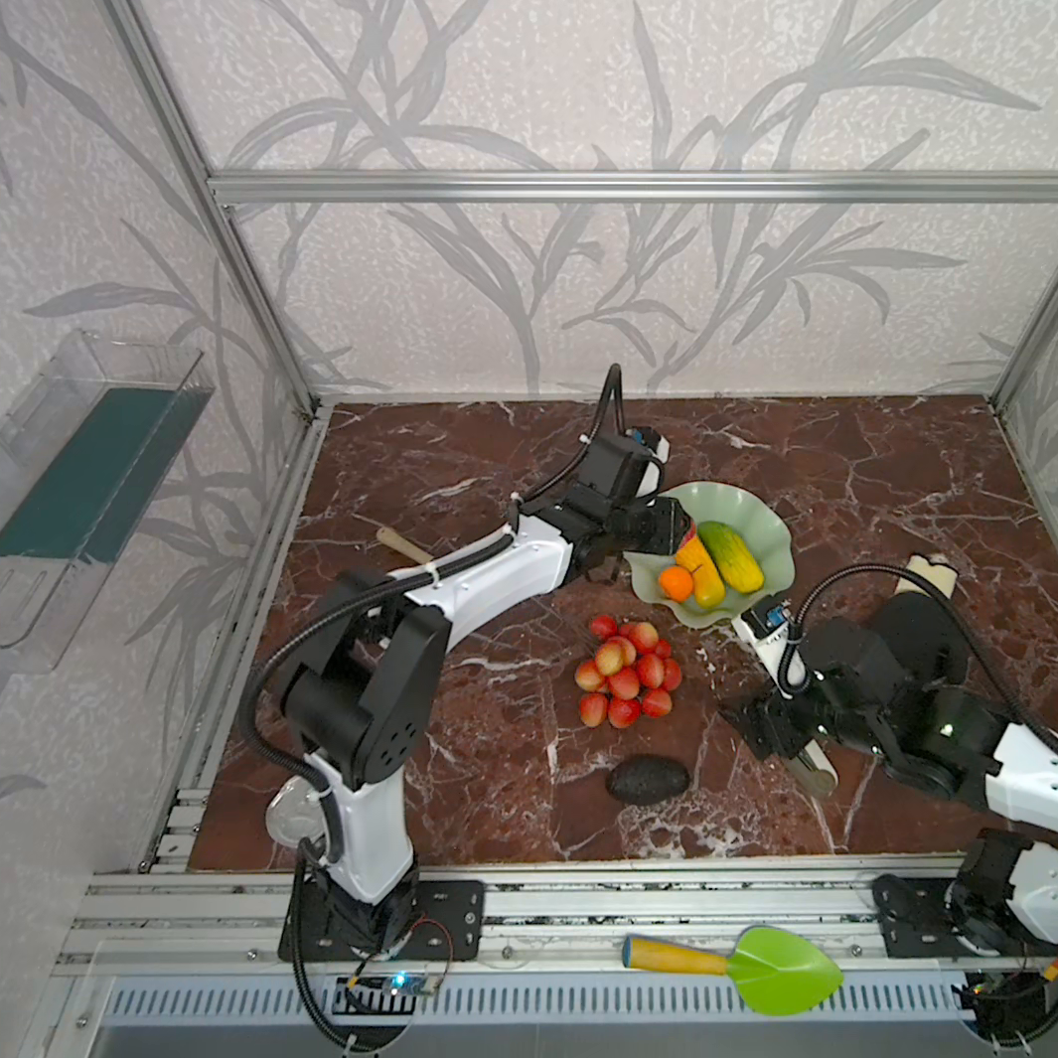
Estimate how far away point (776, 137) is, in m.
0.94
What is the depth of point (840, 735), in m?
0.66
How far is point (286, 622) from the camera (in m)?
0.98
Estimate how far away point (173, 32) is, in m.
0.83
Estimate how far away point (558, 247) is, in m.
1.06
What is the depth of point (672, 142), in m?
0.94
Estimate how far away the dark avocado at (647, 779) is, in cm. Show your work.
Edge pixels: (606, 779), (688, 779)
Real span ≈ 9.3 cm
Span in pixels = 688 − 606 = 82 px
Focal length ≈ 730 px
Distance = focal length × real span ÷ span in pixels = 730 × 9.3 ÷ 82 = 82.8 cm
